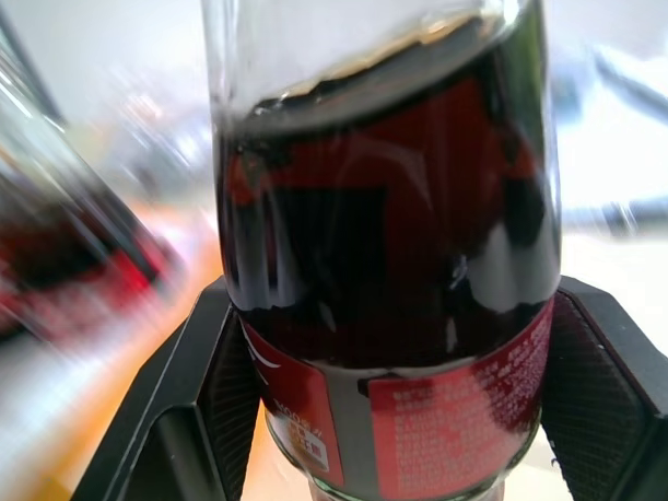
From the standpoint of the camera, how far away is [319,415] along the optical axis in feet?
0.20

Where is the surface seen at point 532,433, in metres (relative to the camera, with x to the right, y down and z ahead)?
(0.033, 0.030, 0.071)

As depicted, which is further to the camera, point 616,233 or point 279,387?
point 616,233

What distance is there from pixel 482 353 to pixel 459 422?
0.035ft

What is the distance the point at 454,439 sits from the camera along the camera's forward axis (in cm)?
6.0

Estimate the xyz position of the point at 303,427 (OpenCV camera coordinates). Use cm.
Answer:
(-0.4, 2.6, 6.2)

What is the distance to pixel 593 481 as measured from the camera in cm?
6.2

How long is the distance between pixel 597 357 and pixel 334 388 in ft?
0.13

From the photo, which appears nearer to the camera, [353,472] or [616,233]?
[353,472]

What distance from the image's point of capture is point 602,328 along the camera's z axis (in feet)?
0.21

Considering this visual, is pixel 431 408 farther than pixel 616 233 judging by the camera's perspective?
No

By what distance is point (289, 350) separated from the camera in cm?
5.7

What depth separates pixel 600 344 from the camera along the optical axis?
2.47 inches

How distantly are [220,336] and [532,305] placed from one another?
0.150 feet

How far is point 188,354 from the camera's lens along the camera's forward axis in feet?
0.21

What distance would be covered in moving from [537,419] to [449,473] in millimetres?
19

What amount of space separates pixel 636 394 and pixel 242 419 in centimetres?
5.6

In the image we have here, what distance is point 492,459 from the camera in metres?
0.07

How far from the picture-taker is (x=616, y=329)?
0.212 feet

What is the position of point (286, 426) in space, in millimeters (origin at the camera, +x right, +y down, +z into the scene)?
(-7, 26, 64)
